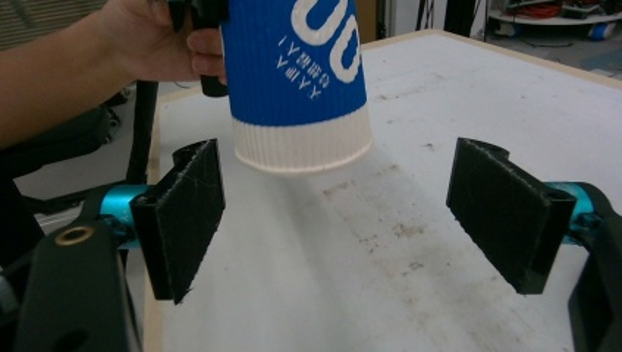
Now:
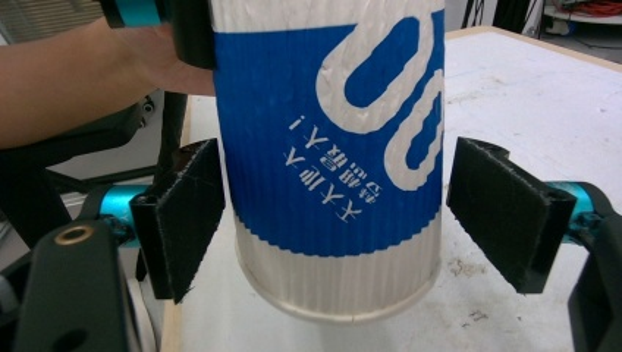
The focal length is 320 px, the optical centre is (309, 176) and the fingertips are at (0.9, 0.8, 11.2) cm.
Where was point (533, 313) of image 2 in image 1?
[458, 259]
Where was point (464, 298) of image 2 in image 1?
[405, 253]
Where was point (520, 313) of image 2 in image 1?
[448, 260]
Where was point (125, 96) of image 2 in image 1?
[103, 90]
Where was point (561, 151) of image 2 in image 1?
[487, 132]
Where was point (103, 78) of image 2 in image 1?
[82, 74]
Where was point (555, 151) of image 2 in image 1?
[483, 133]
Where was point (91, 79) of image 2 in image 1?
[71, 76]
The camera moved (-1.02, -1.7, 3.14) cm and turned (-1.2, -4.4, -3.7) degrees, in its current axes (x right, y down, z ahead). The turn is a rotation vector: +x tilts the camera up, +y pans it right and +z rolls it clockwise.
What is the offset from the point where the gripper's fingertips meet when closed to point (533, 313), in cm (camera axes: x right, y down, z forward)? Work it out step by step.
Match in image 1: (458, 259)
Lens distortion: small
Without the rotation = (458, 259) rotated by (1.2, 4.4, 3.7) degrees = (482, 266)
Disparity in x = 482 - 533 = -51 px
Pixels from centre = 482 - 309 = 173 px
Depth = (focal length · move right - pixels from centre · move ahead) / disparity = (320 · (-1.02) - 173 · 3.14) / (-51) = (-326.4 - 543.22) / (-51) = -869.62 / (-51) = 17.1 cm
Right of the camera ≈ 12.1 cm
Down from the camera ≈ 7.4 cm
Offset = (right, down, depth) - fingertips = (12.1, 7.4, 17.1) - (0.9, 0.8, 11.2) = (11.2, 6.6, 5.9) cm
Between the fingers? no
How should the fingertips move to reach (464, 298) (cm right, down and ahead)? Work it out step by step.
Match in image 1: (405, 253)
Lens distortion: small
Without the rotation = (405, 253) rotated by (1.2, 4.4, 3.7) degrees = (427, 255)
Disparity in y = 255 - 298 = -43 px
Pixels from centre = 255 - 176 = 79 px
Depth = (focal length · move down - pixels from centre · move ahead) / disparity = (320 · (-1.7) - 79 · 3.14) / (-43) = (-544 - 248.06) / (-43) = -792.06 / (-43) = 18.4 cm
Right of the camera = (x - centre x) · depth / focal length = (464 - 309) · 18.4 / 320 = 8.9 cm
Down from the camera = (y - centre y) · depth / focal length = (298 - 176) · 18.4 / 320 = 7.0 cm
Offset = (right, down, depth) - fingertips = (8.9, 7.0, 18.4) - (0.9, 0.8, 11.2) = (8.0, 6.2, 7.2) cm
Between the fingers? no
